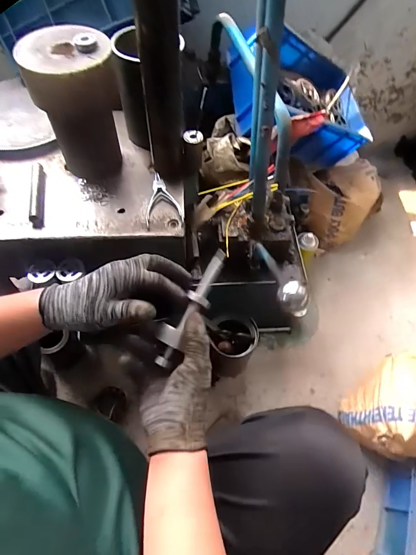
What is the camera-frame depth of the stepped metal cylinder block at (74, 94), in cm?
62.8
